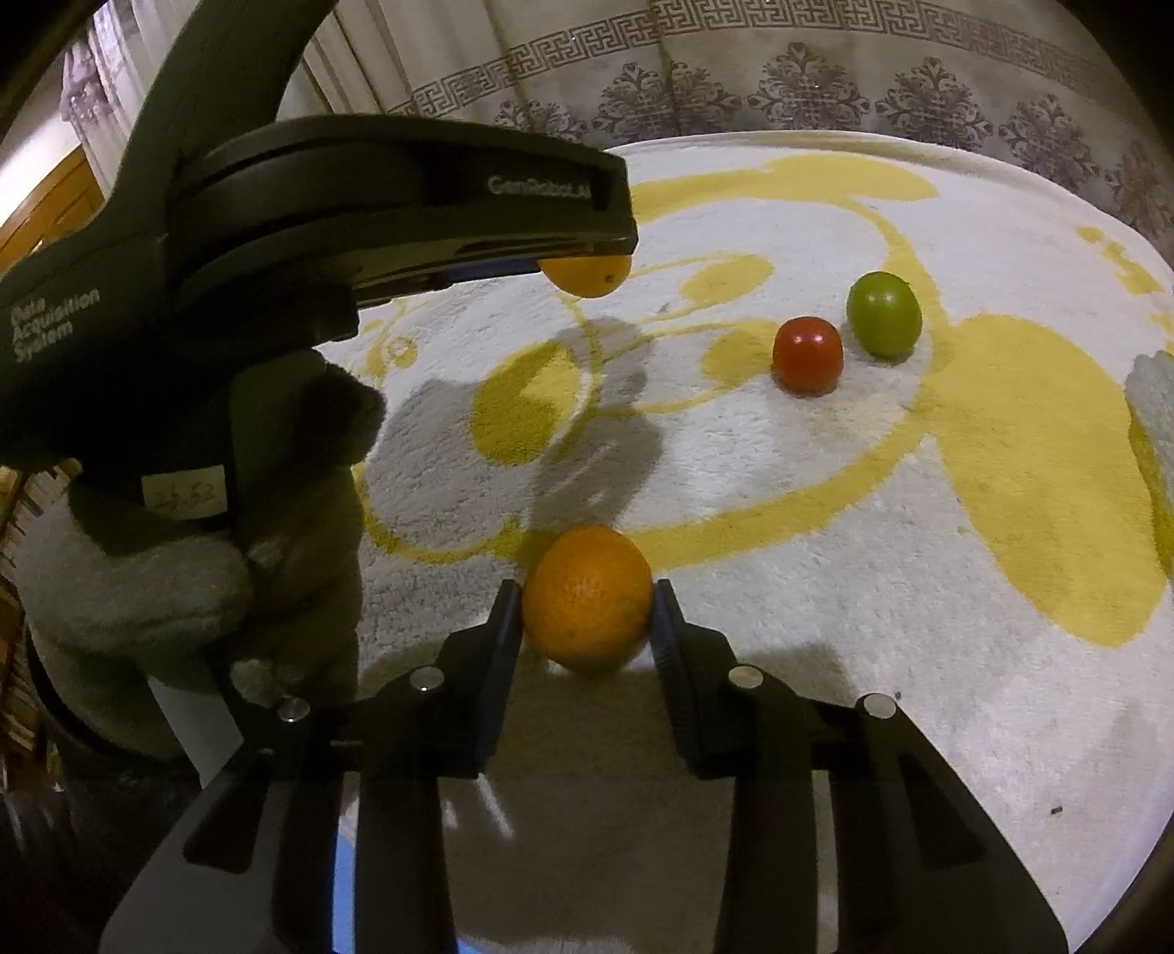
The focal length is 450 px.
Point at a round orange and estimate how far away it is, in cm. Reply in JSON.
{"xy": [588, 606], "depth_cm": 10.7}
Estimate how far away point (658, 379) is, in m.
0.184
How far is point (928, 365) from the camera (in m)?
0.140
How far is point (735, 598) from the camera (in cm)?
12.2
